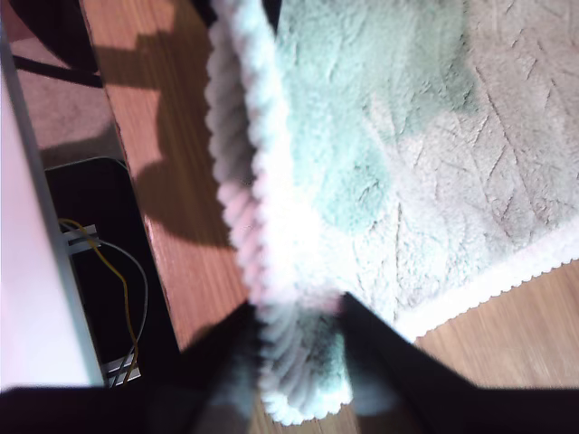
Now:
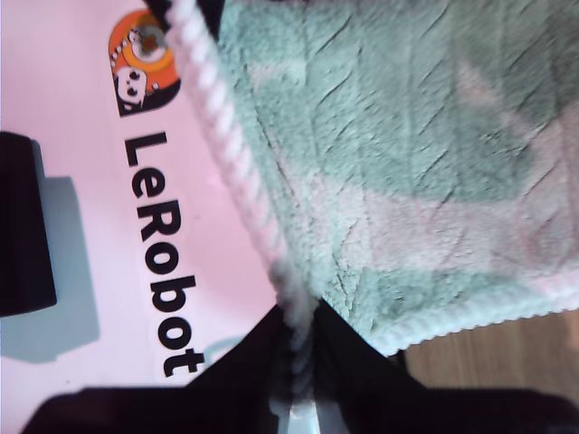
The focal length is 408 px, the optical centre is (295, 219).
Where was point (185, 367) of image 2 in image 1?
out of view
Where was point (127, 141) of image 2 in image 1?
out of view
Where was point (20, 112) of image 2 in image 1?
out of view
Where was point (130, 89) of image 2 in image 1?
out of view
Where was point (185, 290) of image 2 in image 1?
out of view
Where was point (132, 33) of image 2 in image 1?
out of view
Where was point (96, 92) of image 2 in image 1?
out of view
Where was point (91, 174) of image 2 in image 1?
out of view
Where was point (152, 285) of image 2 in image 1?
out of view
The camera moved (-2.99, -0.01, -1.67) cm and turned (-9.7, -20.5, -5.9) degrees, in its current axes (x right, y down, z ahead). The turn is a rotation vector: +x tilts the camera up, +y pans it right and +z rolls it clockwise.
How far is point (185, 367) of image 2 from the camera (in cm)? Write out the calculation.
Match in image 1: out of view, so can't triangulate
Depth ≈ 18.6 cm
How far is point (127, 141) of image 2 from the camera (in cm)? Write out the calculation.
Match in image 1: out of view, so can't triangulate
Depth ≈ 18.9 cm
